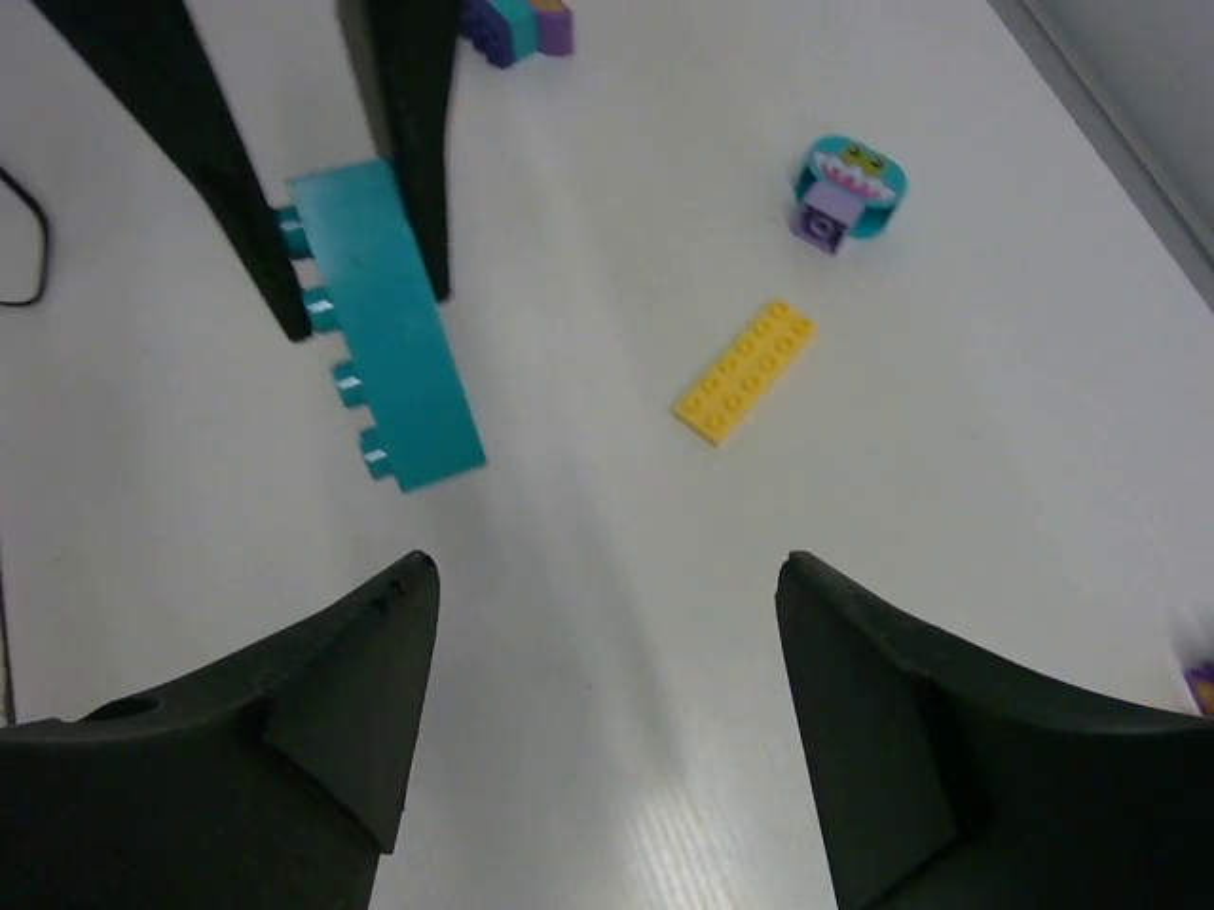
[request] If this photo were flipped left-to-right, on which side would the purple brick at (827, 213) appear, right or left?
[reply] left
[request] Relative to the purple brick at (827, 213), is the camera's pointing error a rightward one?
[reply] no
